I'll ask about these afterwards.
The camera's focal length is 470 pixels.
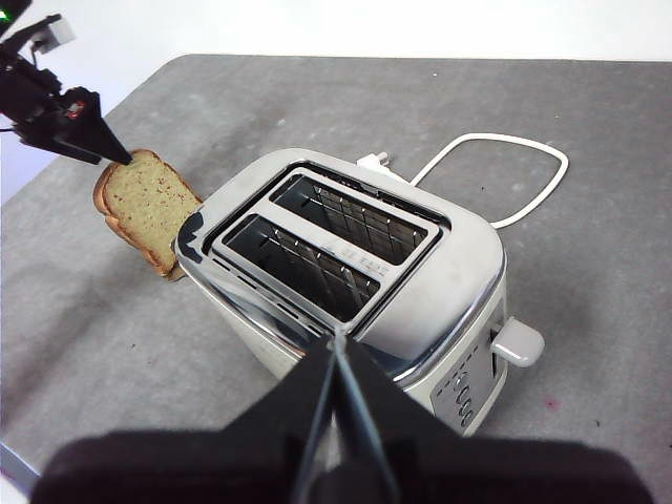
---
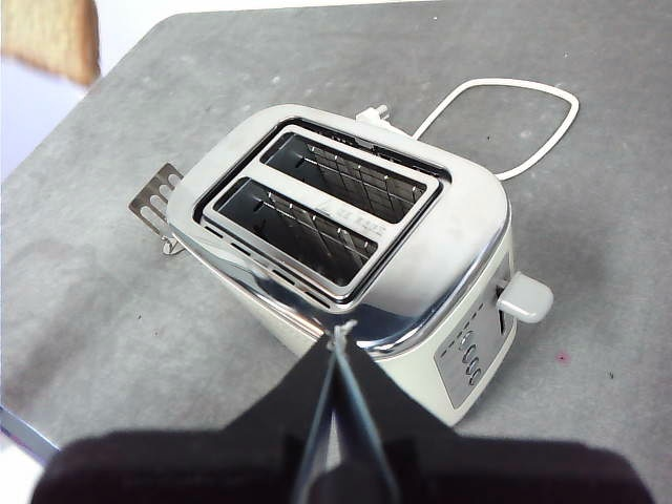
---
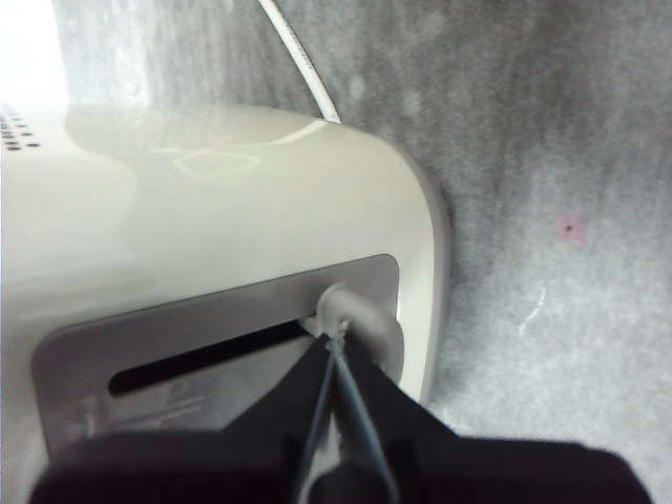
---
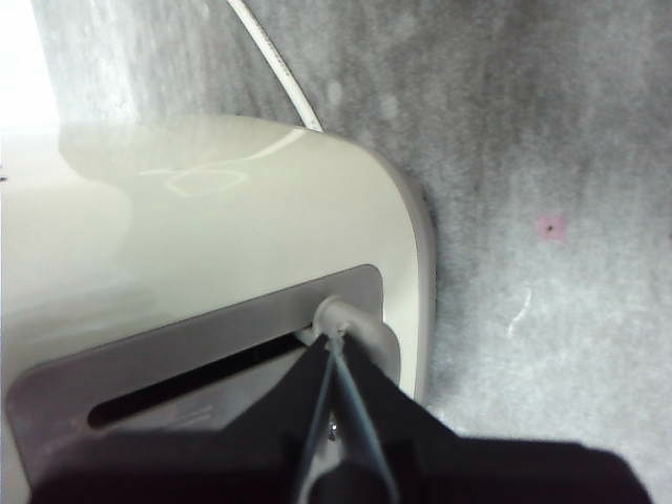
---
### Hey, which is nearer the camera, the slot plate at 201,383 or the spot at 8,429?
the spot at 8,429

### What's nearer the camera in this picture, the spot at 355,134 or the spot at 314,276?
the spot at 314,276

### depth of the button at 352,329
13.3 cm

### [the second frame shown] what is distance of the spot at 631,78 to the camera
54.8 cm

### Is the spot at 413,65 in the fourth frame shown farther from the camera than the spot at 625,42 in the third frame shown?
yes

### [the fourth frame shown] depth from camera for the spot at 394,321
17.8 cm

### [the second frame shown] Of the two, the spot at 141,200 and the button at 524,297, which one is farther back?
the spot at 141,200

